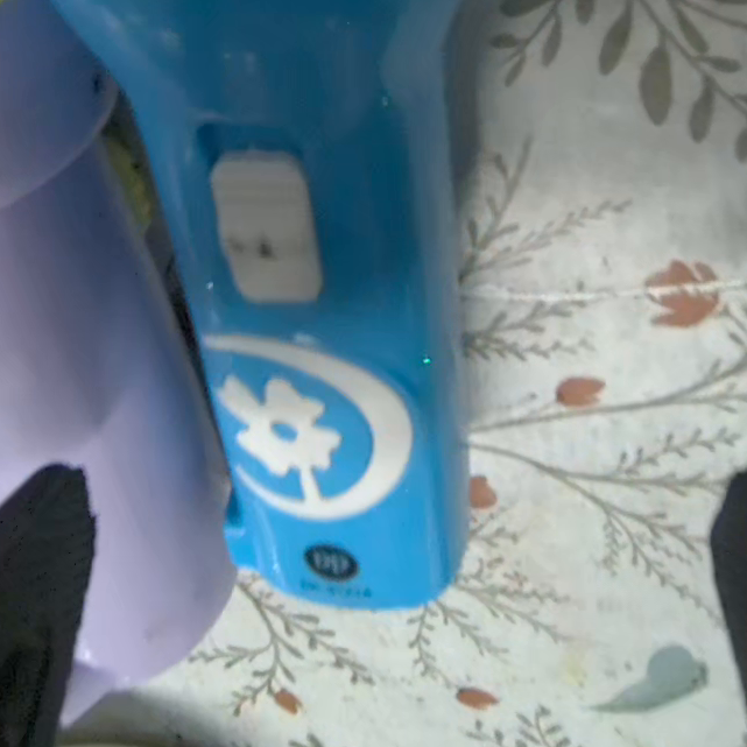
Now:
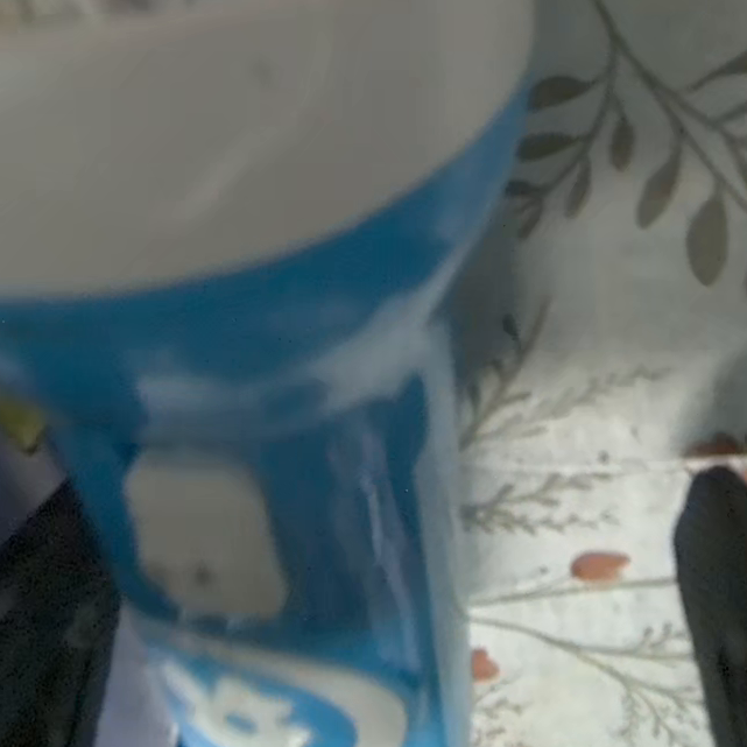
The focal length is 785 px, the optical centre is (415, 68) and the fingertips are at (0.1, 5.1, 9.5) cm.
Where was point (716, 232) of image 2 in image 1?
[662, 77]
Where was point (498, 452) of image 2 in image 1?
[492, 282]
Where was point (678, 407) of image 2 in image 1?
[640, 237]
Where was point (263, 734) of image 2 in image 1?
[301, 441]
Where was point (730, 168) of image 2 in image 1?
[671, 20]
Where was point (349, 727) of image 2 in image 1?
[367, 432]
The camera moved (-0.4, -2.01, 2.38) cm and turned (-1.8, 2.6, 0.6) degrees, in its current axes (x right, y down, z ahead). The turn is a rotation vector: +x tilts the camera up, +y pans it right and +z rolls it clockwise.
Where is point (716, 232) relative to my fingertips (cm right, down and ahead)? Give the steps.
In image 1: (662, 77)
Lens distortion: small
With the camera's turn undone = (662, 77) rotated by (1.8, -2.6, -0.6) degrees = (623, 50)
Disparity in y = 50 - 232 = -182 px
Pixels from centre = 50 - 68 = -18 px
Depth = (focal length * move down - pixels from centre * move ahead) / disparity = (785 * (-2.01) - (-18) * 2.38) / (-182) = (-1577.85 - (-42.84)) / (-182) = -1535.01 / (-182) = 8.4 cm
Right of the camera = (x - centre x) * depth / focal length = (716 - 415) * 8.4 / 785 = 3.2 cm
Down from the camera = (y - centre y) * depth / focal length = (232 - 68) * 8.4 / 785 = 1.8 cm
Offset = (right, down, depth) - fingertips = (3.2, 1.8, 8.4) - (0.1, 5.1, 9.5) = (3.1, -3.3, -1.1) cm
If I closed now, would that point be between the fingertips? no
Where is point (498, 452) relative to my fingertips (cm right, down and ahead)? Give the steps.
In image 1: (492, 282)
Lens distortion: small
With the camera's turn undone = (492, 282) rotated by (1.8, -2.6, -0.6) degrees = (458, 254)
Disparity in y = 254 - 452 = -198 px
Pixels from centre = 254 - 68 = 186 px
Depth = (focal length * move down - pixels from centre * move ahead) / disparity = (785 * (-2.01) - 186 * 2.38) / (-198) = (-1577.85 - 442.68) / (-198) = -2020.53 / (-198) = 10.2 cm
Right of the camera ≈ 1.1 cm
Down from the camera ≈ 4.7 cm
Offset = (right, down, depth) - fingertips = (1.1, 4.7, 10.2) - (0.1, 5.1, 9.5) = (1.0, -0.4, 0.7) cm
If I closed now, would that point be between the fingertips? maybe
